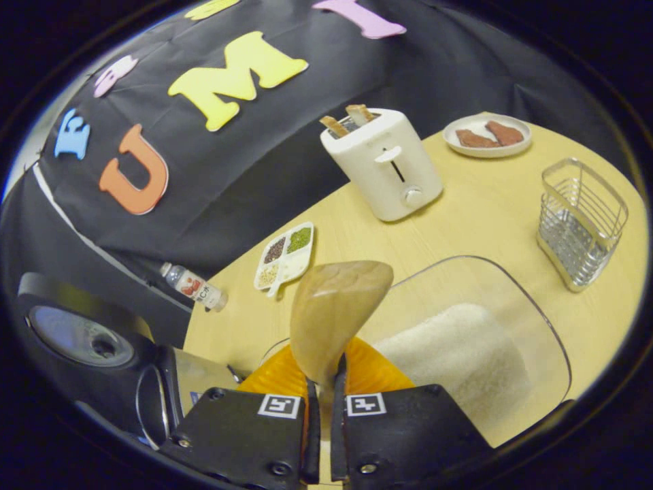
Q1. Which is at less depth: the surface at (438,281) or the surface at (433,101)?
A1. surface at (438,281)

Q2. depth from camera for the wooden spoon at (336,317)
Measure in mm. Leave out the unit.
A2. 76

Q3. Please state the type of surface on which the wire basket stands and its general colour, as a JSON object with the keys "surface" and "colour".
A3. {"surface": "table", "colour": "light yellow-brown"}

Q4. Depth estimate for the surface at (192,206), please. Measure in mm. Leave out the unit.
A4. 580

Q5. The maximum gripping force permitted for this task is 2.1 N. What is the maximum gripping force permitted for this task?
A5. The maximum permitted gripping force is 2.1 N.

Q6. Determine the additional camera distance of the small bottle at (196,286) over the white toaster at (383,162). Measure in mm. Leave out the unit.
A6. 175

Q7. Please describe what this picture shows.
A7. A gripper holds a wooden utensil in front of a table bearing kitchen items and food, with colourful letters on a dark backdrop behind it.

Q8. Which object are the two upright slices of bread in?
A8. The slices of bread are in the white toaster.

